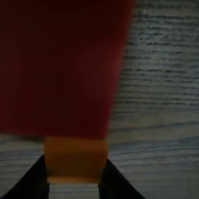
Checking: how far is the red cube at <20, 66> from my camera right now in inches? The camera sees the red cube at <20, 66> at a depth of 2.7 inches.
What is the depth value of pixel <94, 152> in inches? The camera's distance to pixel <94, 152> comes out to 3.1 inches.
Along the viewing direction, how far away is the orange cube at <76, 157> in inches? The range from the camera to the orange cube at <76, 157> is 3.1 inches.
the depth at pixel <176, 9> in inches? From where the picture was taken, pixel <176, 9> is about 2.7 inches away.
